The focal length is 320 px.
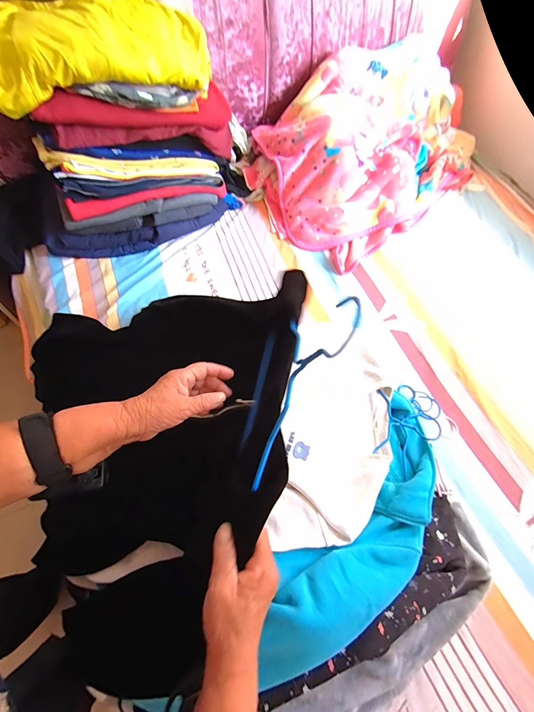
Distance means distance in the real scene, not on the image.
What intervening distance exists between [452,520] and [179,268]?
88.4 centimetres

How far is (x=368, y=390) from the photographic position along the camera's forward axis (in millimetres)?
673

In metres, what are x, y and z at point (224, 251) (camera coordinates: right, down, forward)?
(-0.133, -0.327, 0.996)

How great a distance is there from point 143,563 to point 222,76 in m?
1.282

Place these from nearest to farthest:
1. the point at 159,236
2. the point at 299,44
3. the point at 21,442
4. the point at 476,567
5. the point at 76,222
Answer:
the point at 21,442, the point at 476,567, the point at 76,222, the point at 159,236, the point at 299,44

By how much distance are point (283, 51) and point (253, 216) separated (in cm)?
51.6

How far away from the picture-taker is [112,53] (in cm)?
68.0

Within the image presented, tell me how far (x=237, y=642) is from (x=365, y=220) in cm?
108.4

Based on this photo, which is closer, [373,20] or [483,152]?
[373,20]

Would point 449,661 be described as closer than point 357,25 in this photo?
Yes

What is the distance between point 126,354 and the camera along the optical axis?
675 mm

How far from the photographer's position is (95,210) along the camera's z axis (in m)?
0.832

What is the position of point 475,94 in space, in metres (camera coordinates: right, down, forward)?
(0.850, -1.065, 1.301)

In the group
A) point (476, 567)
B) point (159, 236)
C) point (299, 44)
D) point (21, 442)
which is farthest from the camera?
point (299, 44)

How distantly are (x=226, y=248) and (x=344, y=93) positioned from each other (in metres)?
0.654

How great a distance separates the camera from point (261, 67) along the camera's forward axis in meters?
1.026

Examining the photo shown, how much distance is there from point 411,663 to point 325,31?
1635mm

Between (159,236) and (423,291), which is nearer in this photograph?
(159,236)

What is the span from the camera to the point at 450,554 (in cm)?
54.9

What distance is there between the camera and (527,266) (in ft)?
3.642

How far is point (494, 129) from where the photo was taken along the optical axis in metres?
1.346

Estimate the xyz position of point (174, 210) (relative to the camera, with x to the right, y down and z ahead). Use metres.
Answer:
(-0.265, -0.416, 0.912)

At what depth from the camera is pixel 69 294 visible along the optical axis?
0.848 meters
